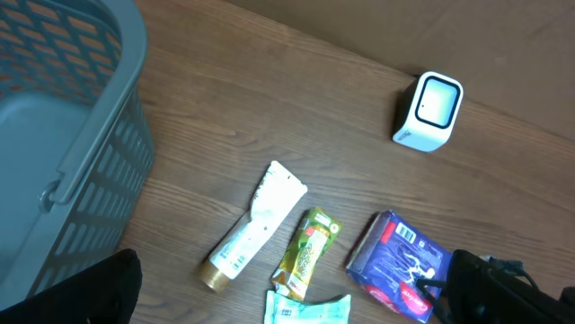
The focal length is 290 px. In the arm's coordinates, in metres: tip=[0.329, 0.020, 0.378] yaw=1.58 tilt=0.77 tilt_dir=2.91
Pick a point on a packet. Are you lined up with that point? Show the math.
Packet: pixel (401, 265)
Going straight down, the gripper lands at: (234, 252)
Gap right in the picture ≈ 0.252 m
Gap up in the picture ≈ -0.017 m
Picture right, in the arm's axes = (cos(yaw), sin(yaw)) = (cos(1.58), sin(1.58)) = (-0.009, 1.000)
Picture up, in the arm's axes = (-sin(yaw), cos(yaw)) = (-1.000, -0.009)
Move = gap right × picture right + gap up × picture up = 0.252 × (-0.009, 1.000) + (-0.017) × (-1.000, -0.009) = (0.015, 0.252) m
New position = tip + move = (0.329, 0.020) + (0.015, 0.252) = (0.344, 0.272) m
Length of the move = √(0.015² + 0.252²) = 0.252 m
Lined up (within 0.02 m)? 0.252 ≥ 0.02, so no
